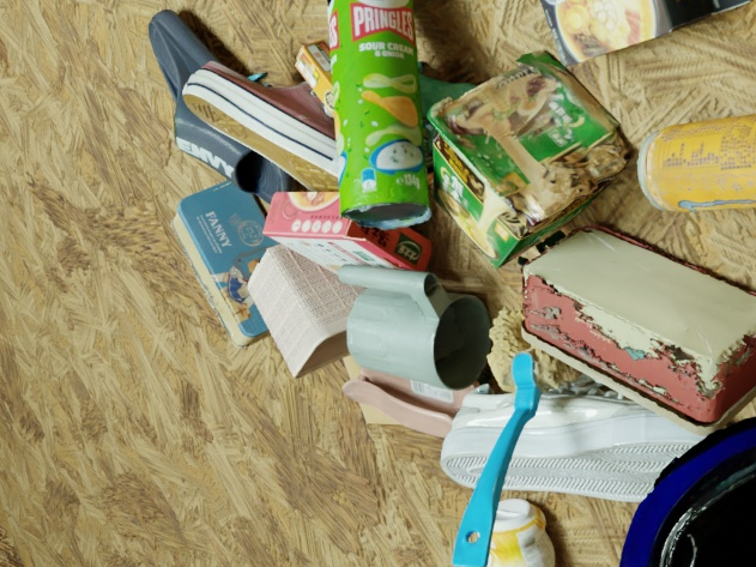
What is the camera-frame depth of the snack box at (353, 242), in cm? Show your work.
Edge pixels: (273, 195), (425, 270)
Actual size across the line of sight ≈ 15.0 cm
Size in the image = √((425 - 273)² + (270 - 195)²) = 169 px
Focal length ≈ 1100 px
Distance = focal length × actual size / size in the image = 1100 × 15.0 / 169 = 97.6 cm
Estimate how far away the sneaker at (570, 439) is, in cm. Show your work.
Edge pixels: (453, 417), (697, 443)
Actual size across the line of sight ≈ 19.4 cm
Size in the image = √((697 - 453)² + (443 - 417)²) = 245 px
Distance = focal length × actual size / size in the image = 1100 × 19.4 / 245 = 87.1 cm
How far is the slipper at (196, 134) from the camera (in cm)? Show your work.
Edge pixels: (152, 17), (268, 201)
Actual size across the line of sight ≈ 22.3 cm
Size in the image = √((268 - 152)² + (201 - 17)²) = 218 px
Distance = focal length × actual size / size in the image = 1100 × 22.3 / 218 = 112.5 cm
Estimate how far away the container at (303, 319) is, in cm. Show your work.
Edge pixels: (279, 244), (338, 358)
Actual size across the line of sight ≈ 12.6 cm
Size in the image = √((338 - 279)² + (358 - 244)²) = 128 px
Distance = focal length × actual size / size in the image = 1100 × 12.6 / 128 = 108.3 cm
